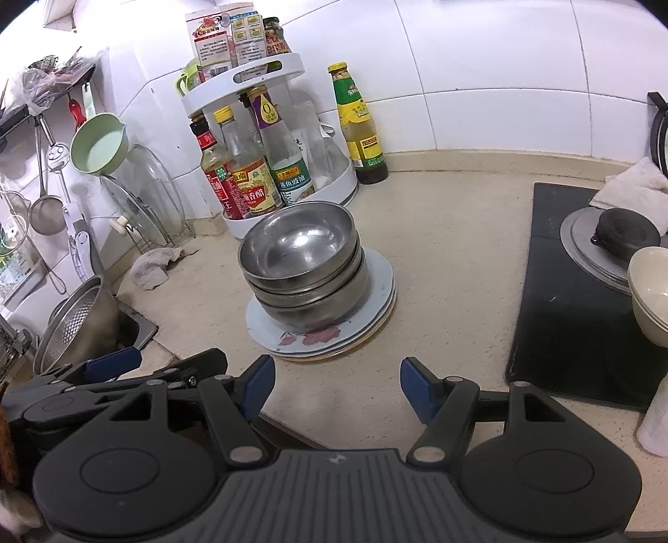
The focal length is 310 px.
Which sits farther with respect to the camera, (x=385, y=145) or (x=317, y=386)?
(x=385, y=145)

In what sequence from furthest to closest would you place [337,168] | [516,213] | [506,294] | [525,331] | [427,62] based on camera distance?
[337,168] → [427,62] → [516,213] → [506,294] → [525,331]

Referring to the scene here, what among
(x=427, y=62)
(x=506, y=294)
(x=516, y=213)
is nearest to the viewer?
(x=506, y=294)

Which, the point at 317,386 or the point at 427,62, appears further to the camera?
the point at 427,62

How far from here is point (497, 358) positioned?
24.8 cm

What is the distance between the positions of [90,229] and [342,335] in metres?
0.727

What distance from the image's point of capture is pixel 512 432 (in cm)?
5.8

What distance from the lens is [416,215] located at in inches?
18.75

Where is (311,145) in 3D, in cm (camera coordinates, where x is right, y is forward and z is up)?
(-4.9, 54.7, 27.6)

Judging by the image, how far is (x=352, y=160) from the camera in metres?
0.609

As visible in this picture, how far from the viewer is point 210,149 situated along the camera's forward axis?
0.484 metres

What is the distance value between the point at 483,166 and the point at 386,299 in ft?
1.351

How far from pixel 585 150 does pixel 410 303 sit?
1.529 feet

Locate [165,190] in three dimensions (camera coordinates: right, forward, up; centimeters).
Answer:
(-39.9, 61.9, 23.2)

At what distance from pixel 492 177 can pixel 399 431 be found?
489mm

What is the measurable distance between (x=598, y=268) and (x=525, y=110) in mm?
342

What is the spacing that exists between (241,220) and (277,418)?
38.5 centimetres

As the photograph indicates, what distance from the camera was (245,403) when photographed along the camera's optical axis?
3.64 inches

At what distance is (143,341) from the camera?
0.440 meters

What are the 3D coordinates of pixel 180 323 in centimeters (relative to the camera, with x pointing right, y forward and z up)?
(-25.0, 45.2, -5.5)

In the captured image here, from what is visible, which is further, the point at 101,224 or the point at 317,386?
the point at 101,224

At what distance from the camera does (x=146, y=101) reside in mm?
509

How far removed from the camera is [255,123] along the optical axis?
46.9 centimetres
